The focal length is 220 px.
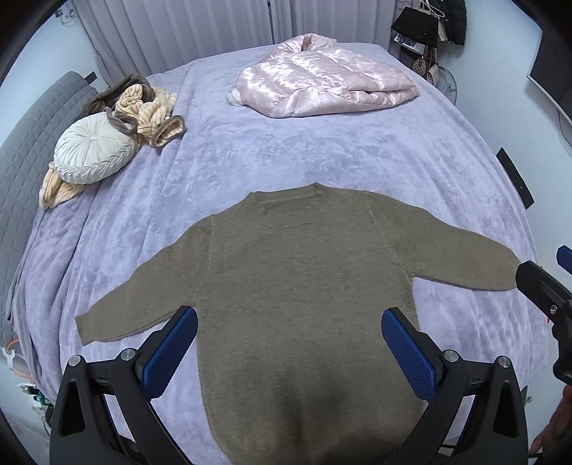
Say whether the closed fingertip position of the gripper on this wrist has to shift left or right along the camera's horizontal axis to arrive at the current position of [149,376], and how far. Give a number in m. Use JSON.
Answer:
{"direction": "left", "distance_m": 0.050}

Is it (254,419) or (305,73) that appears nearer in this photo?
(254,419)

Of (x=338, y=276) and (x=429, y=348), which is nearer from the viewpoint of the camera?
(x=429, y=348)

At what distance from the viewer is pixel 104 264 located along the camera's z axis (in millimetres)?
440

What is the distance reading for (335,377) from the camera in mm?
305

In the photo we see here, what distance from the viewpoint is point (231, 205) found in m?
0.46

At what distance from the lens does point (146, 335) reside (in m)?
0.36

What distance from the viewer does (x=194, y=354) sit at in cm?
34.2

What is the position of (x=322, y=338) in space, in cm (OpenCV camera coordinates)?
(5.6, 15.5, 33.6)

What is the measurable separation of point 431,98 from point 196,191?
2.944 ft

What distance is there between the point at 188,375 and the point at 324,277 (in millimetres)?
311

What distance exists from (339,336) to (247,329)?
156 mm

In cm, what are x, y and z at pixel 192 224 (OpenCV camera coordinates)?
(-21.0, -4.3, 45.1)

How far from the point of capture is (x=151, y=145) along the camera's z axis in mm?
600

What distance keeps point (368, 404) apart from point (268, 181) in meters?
0.48

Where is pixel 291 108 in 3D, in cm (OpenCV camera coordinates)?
(0.9, -39.3, 55.4)

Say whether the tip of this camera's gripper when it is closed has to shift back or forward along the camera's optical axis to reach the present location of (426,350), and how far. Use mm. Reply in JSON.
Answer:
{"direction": "back", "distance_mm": 63}

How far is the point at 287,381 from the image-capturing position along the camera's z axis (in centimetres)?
30.9

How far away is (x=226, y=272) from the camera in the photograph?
15.85 inches

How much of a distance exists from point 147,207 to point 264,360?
1.529ft

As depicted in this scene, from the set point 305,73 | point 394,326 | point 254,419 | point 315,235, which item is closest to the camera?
point 394,326

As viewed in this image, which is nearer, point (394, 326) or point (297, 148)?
point (394, 326)

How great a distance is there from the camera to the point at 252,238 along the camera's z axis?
42.4cm

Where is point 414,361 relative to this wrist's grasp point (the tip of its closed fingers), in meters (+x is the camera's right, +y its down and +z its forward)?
(0.051, 0.012, -0.062)

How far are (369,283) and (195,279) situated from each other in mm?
325

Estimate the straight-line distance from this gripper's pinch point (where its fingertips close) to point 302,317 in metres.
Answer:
0.24

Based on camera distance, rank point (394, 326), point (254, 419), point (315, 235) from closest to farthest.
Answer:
1. point (394, 326)
2. point (254, 419)
3. point (315, 235)
